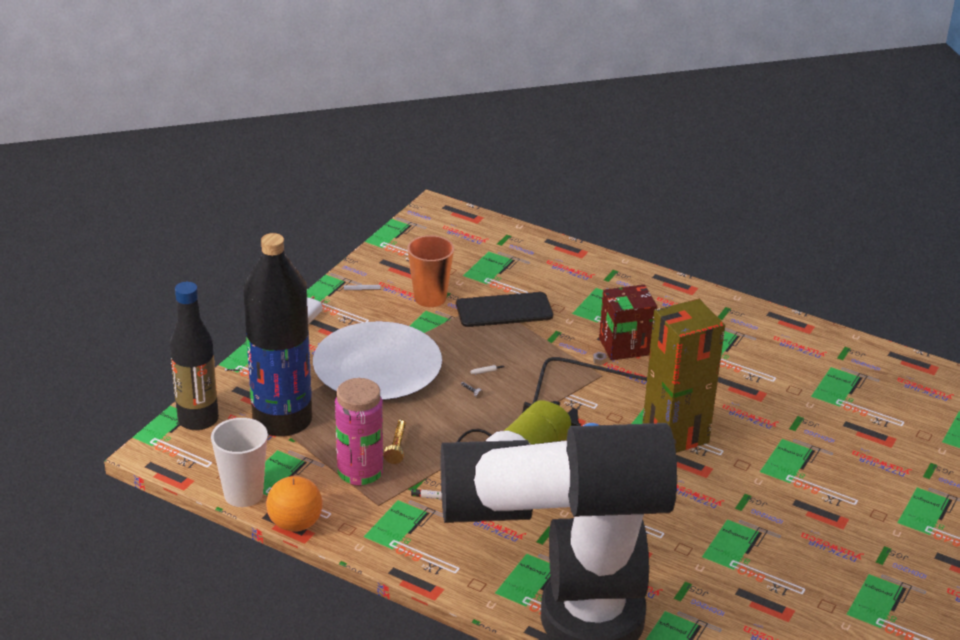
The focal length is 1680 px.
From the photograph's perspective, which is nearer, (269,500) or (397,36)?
(269,500)

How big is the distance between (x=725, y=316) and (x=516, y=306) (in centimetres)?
33.7

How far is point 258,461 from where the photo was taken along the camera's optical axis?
226.0 centimetres

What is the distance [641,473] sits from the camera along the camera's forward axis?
6.066ft

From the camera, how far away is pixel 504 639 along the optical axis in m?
2.12

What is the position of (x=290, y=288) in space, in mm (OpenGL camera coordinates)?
(-259, 43, -2294)

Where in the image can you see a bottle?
(278, 342)

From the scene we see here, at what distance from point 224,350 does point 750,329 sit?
1799 mm

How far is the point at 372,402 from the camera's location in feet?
7.42

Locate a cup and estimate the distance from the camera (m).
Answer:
(430,269), 2.646 m

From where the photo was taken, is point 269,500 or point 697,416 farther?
point 697,416

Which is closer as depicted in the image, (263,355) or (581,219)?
(263,355)

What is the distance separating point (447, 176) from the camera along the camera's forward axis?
482.8 cm

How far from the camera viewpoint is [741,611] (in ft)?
7.11

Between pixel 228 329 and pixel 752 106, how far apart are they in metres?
1.92

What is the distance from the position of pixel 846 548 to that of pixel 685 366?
328mm

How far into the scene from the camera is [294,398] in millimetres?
2392

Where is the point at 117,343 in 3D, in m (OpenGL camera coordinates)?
(-0.895, -0.058, -4.138)

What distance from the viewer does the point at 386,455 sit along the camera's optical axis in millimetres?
2373
